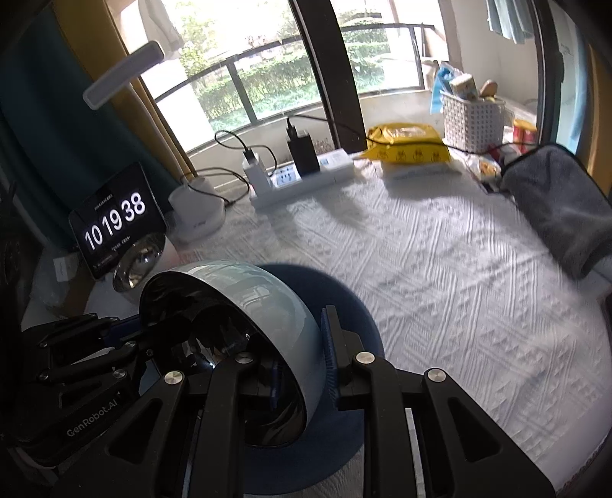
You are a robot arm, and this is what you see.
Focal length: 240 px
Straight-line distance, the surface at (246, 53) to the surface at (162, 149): 1.55 m.
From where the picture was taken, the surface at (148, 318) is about 0.12 m away.
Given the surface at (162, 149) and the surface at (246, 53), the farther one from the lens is the surface at (246, 53).
